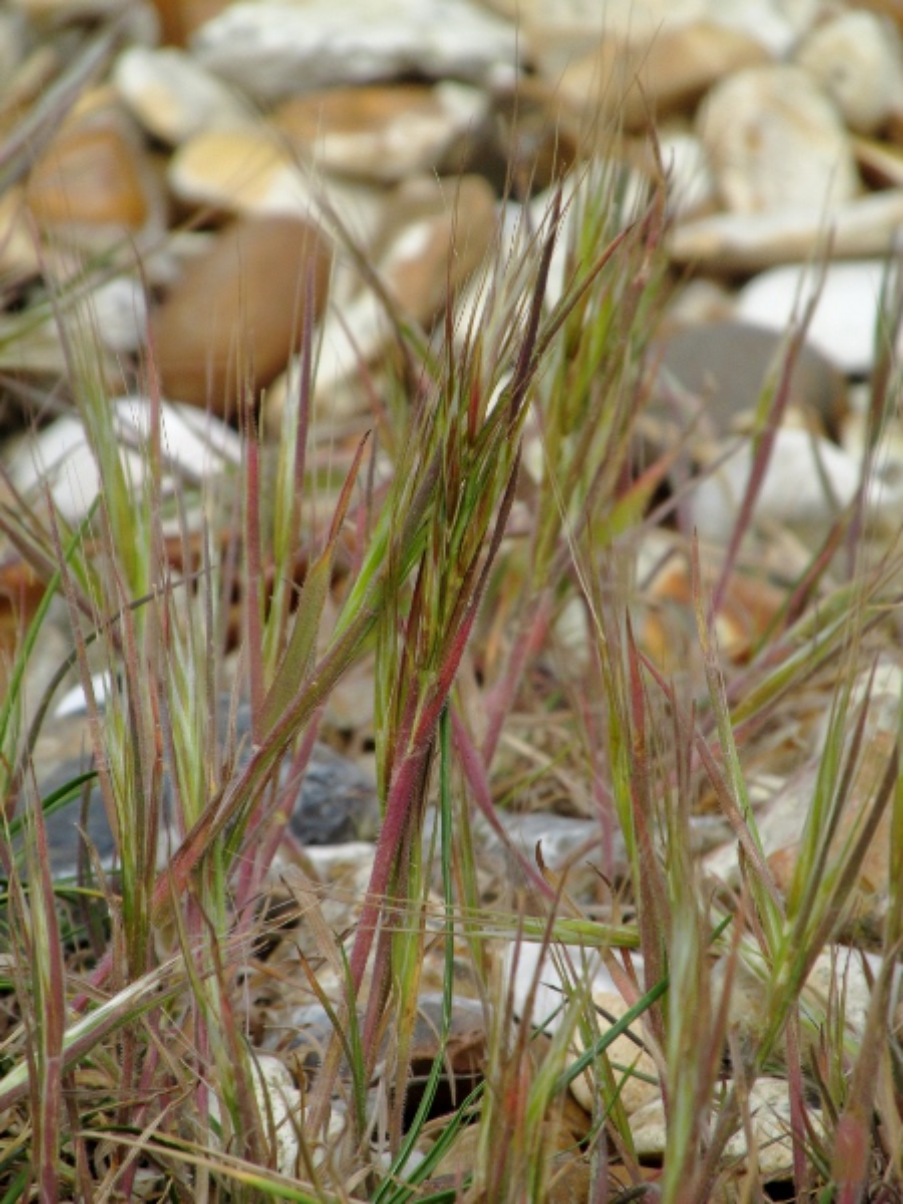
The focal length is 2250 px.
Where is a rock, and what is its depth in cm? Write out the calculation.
Location: (308, 823)
Edge pixels: (43, 795), (376, 807)
Size in pixels = sqrt((376 - 43)^2 + (807 - 795)^2) = 333 px
Actual size: about 4.6 cm
Distance from the camera = focal length * actual size / size in pixels = 2250 * 4.6 / 333 = 31.1 cm
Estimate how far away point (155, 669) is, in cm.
22.7
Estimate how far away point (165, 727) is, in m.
0.22
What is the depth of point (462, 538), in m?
0.21
